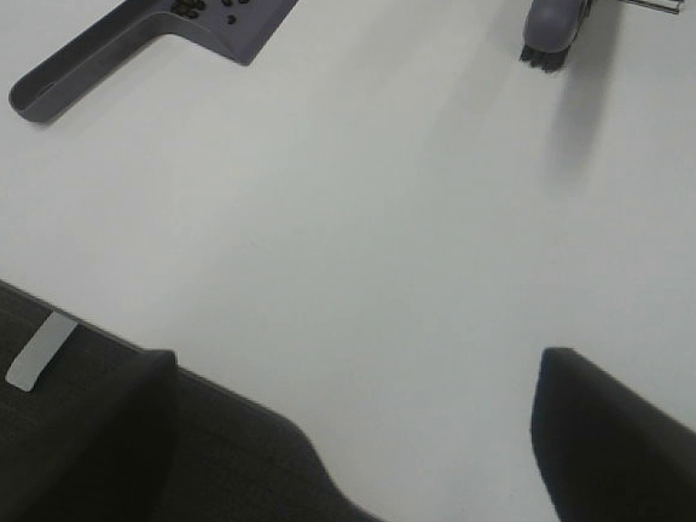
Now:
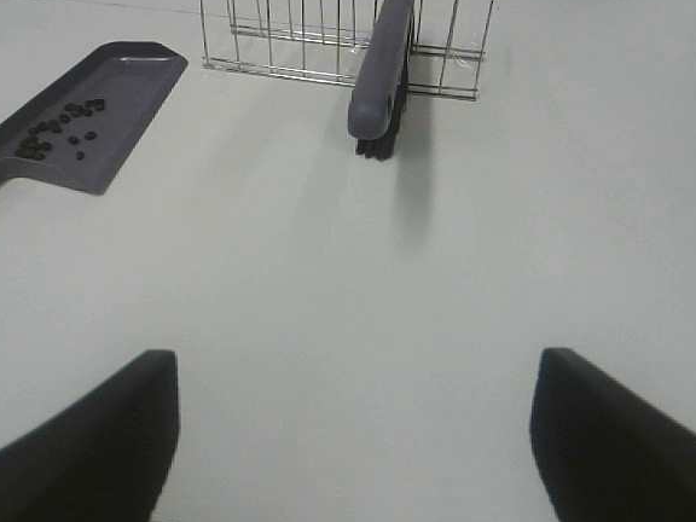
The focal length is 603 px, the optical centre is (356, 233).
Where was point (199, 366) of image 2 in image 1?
[318, 264]
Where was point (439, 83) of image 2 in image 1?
out of view
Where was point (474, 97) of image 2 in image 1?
[677, 9]
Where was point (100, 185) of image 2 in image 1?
[247, 55]
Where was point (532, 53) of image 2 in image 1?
out of view
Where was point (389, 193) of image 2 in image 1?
[550, 113]
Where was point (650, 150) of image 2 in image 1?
out of view
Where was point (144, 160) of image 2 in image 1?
[293, 34]
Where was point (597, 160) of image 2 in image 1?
out of view
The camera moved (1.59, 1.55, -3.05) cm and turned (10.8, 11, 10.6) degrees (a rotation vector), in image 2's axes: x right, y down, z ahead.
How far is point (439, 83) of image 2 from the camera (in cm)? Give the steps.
Match in image 1: out of view, so can't triangulate
Estimated depth: about 65.0 cm
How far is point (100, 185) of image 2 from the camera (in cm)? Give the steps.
Match in image 1: (247, 55)
Lens distortion: small
With the camera's turn undone = (247, 55) rotated by (-10.8, -11, -10.6) degrees = (106, 201)
Shift in y = 201 - 185 = 16 px
Pixels from centre = 201 - 233 = -32 px
Depth = (focal length * move down - pixels from centre * move ahead) / shift = (603 * 1.55 - (-32) * (-3.05)) / 16 = (934.65 - 97.6) / 16 = 837.05 / 16 = 52.3 cm
